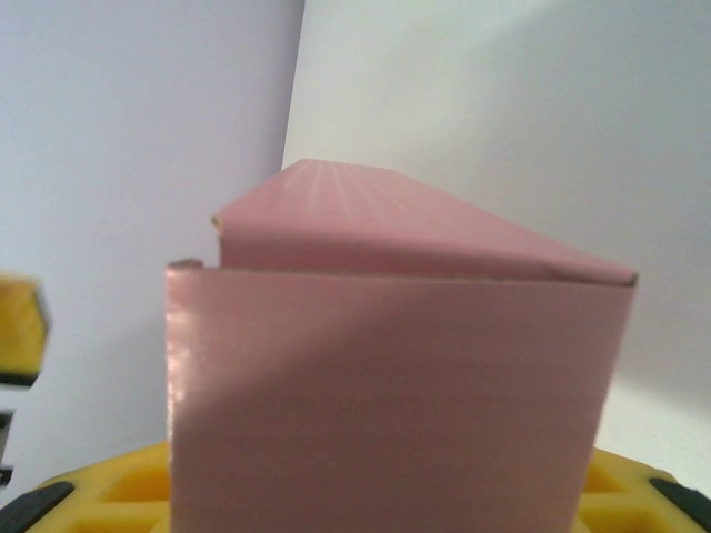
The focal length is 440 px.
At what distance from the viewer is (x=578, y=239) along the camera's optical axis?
195 mm

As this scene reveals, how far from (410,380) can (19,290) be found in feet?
0.55

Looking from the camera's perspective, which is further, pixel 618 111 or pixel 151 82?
pixel 151 82

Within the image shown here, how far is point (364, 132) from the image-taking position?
0.42 metres

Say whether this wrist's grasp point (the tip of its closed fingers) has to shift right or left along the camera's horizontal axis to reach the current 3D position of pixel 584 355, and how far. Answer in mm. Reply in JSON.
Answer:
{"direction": "right", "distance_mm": 24}

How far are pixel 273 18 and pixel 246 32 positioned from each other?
5.2cm

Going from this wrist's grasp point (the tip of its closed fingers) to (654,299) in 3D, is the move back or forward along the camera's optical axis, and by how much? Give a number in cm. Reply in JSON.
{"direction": "forward", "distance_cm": 6.9}

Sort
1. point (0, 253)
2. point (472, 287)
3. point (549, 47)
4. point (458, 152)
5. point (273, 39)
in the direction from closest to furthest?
point (472, 287) < point (549, 47) < point (458, 152) < point (0, 253) < point (273, 39)

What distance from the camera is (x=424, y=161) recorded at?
0.32m

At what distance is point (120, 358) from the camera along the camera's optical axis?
2.239 feet

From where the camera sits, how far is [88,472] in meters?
0.07

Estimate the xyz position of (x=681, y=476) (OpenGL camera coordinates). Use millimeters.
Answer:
(112, -73, -149)

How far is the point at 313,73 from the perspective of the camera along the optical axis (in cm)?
60.3

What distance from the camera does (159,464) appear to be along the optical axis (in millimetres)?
70

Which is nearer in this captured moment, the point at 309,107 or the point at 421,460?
the point at 421,460

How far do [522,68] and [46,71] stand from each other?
63.6 cm

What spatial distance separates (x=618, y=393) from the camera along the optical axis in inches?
6.76

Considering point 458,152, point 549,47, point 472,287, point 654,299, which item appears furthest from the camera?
point 458,152

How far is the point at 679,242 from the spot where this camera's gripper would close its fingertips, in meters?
0.14

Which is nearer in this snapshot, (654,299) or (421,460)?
(421,460)

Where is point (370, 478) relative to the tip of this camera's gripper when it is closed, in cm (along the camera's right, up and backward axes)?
(0.0, 1.2, 4.5)

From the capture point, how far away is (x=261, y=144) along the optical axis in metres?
0.71

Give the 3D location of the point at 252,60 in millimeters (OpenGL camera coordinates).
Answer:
(-166, 326, -683)

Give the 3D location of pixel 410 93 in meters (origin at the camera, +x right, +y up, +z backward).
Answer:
(0.043, 0.139, -0.348)

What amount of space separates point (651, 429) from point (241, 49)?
2.337ft
